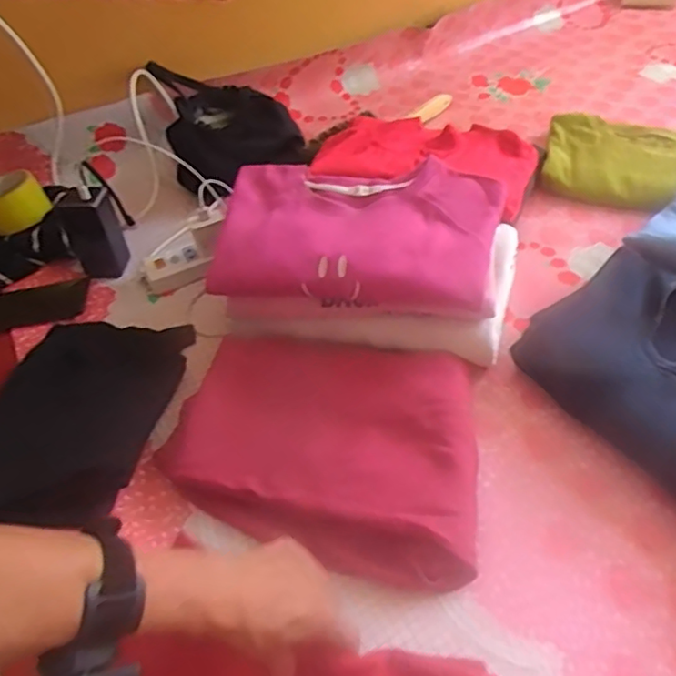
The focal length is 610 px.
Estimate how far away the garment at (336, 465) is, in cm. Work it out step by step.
Opposite edges: (157, 463), (476, 463)
Physical span ~ 34.4 cm
Span in pixels = 476 - 157 = 319 px
Depth = focal length * physical span / span in pixels = 610 * 34.4 / 319 = 65.8 cm
